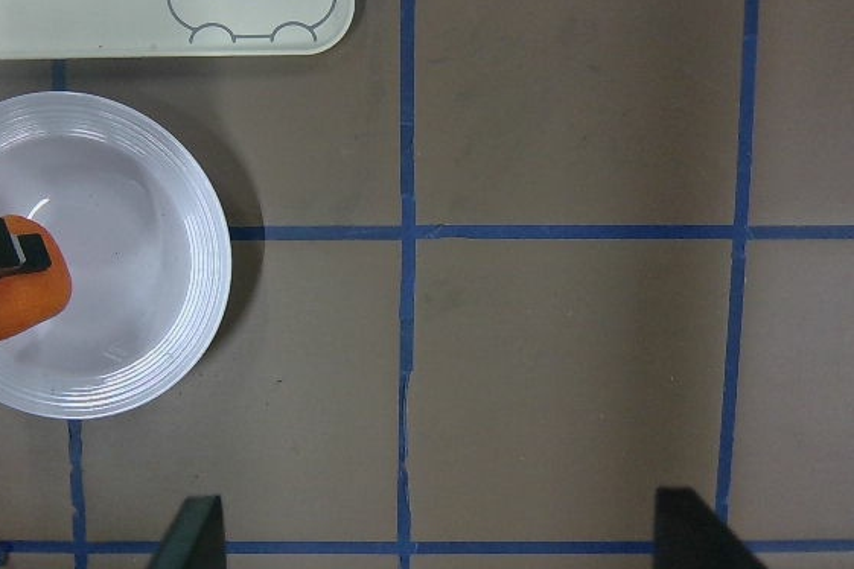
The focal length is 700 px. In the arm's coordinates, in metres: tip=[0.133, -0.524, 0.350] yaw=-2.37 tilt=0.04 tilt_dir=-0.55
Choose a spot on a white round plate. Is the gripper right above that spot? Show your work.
White round plate: at (76, 162)
Where the gripper would land: (405, 306)
Offset right in the picture ≈ -0.220 m
Offset up in the picture ≈ 0.107 m
Picture right, in the arm's axes = (cos(yaw), sin(yaw)) = (cos(-2.37), sin(-2.37)) = (-0.717, -0.697)
Picture up, in the arm's axes = (-sin(yaw), cos(yaw)) = (0.697, -0.717)
Move = offset right · picture right + offset up · picture up = -0.220 · (-0.717, -0.697) + 0.107 · (0.697, -0.717) = (0.232, 0.077) m
Goal = tip + move = (0.133, -0.524) + (0.232, 0.077) = (0.365, -0.447) m
Length of the move = √(0.232² + 0.077²) = 0.244 m
Lined up (within 0.02 m)? 0.244 ≥ 0.02, so no
